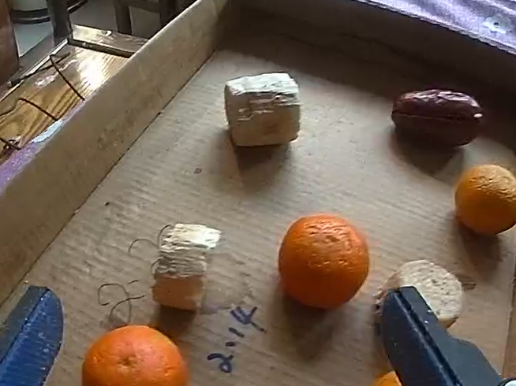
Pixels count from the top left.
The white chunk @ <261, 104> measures 3.3 cm across.
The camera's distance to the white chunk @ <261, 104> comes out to 21.4 cm.
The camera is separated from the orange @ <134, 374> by 13.3 cm.
